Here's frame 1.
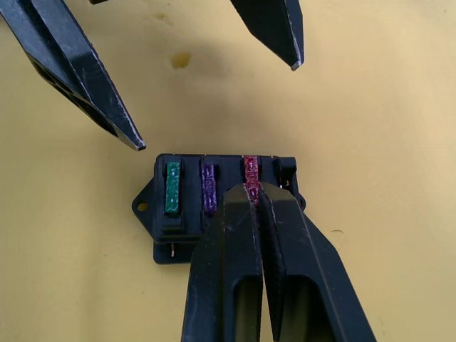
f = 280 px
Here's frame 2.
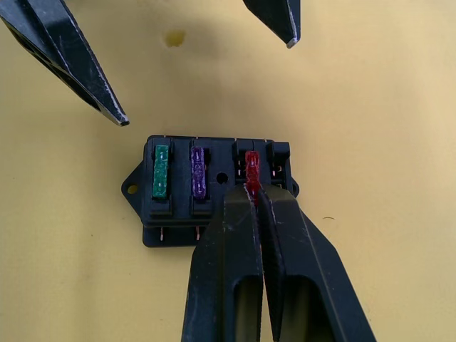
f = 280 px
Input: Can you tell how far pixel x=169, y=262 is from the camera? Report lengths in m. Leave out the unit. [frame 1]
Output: 0.120
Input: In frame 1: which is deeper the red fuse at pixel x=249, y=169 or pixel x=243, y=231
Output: red fuse at pixel x=249, y=169
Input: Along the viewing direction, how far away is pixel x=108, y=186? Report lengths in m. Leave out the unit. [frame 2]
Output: 0.125
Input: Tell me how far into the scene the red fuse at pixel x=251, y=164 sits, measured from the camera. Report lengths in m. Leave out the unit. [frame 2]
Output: 0.110
